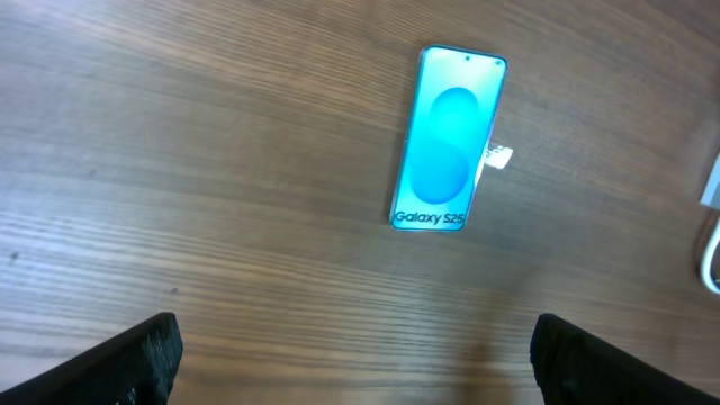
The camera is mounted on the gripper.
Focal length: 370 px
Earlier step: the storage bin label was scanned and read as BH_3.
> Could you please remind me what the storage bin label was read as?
It was BH_3.
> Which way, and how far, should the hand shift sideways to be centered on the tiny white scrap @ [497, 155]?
11.8 cm to the right
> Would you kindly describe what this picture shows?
A phone-shaped item with a bright blue face lies on a brown wood-grain surface beside a small white scrap, with two black gripper fingers at the bottom corners and part of a white, cable-like loop at the right edge.
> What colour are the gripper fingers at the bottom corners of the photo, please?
The gripper fingers are black.
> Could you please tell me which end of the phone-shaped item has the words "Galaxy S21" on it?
The words actually read "Galaxy S25", and they are at the end nearer the gripper.
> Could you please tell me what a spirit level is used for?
A spirit level is used to check whether a surface is perfectly horizontal or vertical.
